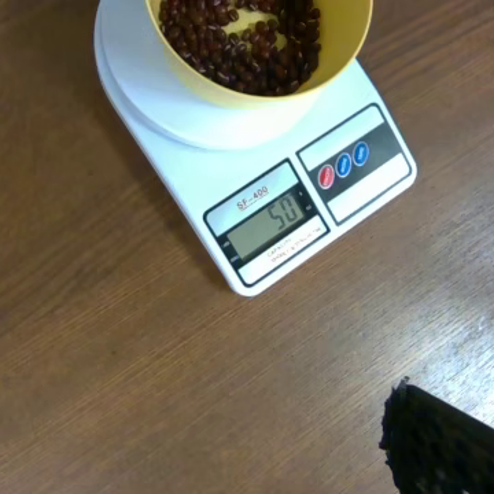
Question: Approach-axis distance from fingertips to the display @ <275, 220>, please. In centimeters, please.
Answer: About 19.2 centimeters.

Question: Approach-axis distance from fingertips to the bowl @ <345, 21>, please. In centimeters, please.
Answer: About 19.8 centimeters.

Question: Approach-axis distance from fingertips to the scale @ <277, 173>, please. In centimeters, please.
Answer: About 20.4 centimeters.

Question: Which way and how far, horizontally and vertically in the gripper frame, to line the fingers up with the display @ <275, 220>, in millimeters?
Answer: 57 millimeters right, 37 millimeters down.

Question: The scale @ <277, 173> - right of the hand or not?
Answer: Yes.

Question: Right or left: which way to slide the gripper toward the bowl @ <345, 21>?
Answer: Right.

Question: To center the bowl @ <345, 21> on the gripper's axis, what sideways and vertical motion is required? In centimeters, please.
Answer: 8.6 centimeters right, 7.7 centimeters up.

